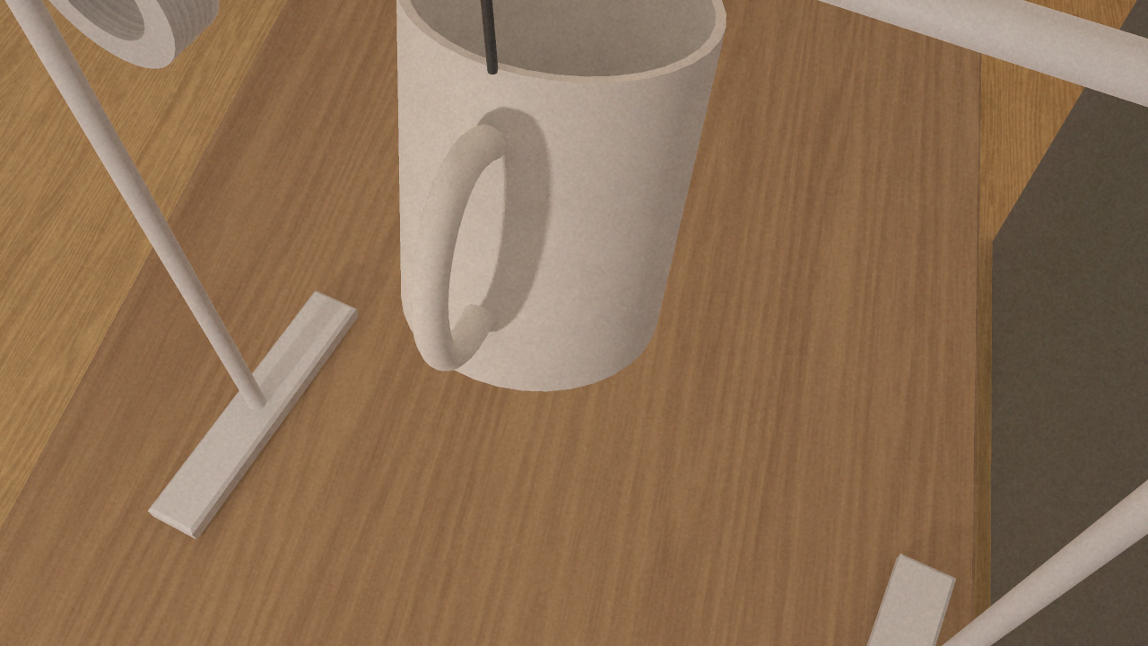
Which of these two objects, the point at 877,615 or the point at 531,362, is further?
the point at 877,615

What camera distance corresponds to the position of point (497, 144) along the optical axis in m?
0.258

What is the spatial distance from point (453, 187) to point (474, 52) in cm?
10.2

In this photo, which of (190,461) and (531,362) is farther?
(190,461)

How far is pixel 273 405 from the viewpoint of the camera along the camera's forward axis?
1.898ft

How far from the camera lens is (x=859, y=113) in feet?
2.340

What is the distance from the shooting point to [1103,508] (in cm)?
111.4

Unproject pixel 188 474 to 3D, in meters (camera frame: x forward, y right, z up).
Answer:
(0.556, -0.212, -0.083)

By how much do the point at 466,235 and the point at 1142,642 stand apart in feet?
3.143

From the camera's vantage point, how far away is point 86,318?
1.656 m

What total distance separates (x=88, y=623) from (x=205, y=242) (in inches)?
9.63

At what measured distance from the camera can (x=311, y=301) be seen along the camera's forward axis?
0.615 m

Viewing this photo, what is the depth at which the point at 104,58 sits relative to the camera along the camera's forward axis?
1.967m

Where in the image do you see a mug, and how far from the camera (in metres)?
(548, 179), 0.269 metres

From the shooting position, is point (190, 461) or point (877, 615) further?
point (190, 461)

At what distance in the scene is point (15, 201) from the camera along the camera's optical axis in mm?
1782

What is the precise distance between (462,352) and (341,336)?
338mm

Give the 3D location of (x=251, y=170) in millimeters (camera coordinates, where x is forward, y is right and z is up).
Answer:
(685, -219, 104)
